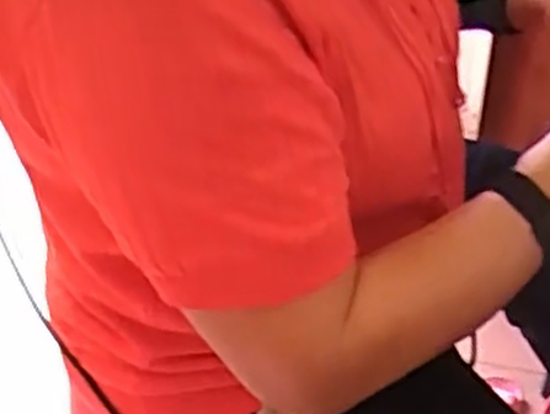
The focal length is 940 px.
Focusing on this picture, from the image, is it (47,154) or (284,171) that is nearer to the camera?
(284,171)

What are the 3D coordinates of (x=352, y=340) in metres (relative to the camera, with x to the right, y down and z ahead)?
(0.046, 0.079, 0.548)

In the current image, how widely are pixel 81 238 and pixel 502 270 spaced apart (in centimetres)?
28.0

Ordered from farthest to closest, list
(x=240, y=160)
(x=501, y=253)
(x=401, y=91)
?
(x=401, y=91) → (x=501, y=253) → (x=240, y=160)

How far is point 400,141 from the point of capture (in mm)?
649

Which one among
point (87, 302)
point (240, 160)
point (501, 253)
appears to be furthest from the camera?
point (87, 302)

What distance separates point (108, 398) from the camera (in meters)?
0.731

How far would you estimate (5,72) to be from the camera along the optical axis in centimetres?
55.9

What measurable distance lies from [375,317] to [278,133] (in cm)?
12.5

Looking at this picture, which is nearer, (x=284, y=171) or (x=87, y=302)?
(x=284, y=171)

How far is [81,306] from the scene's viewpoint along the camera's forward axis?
713 mm

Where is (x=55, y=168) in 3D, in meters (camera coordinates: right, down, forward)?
(-0.134, -0.023, 0.601)

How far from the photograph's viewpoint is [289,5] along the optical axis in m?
0.497

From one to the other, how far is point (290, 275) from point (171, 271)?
68 millimetres

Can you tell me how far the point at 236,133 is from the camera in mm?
503

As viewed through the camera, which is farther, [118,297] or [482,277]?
[118,297]

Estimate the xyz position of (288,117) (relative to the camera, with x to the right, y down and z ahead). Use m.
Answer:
(0.008, -0.048, 0.519)

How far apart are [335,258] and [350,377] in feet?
0.250

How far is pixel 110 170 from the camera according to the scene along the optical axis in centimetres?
53.5

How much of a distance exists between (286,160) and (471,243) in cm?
13.3

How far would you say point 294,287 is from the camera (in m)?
0.539

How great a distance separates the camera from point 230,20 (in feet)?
1.595

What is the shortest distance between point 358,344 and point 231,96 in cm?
16.5
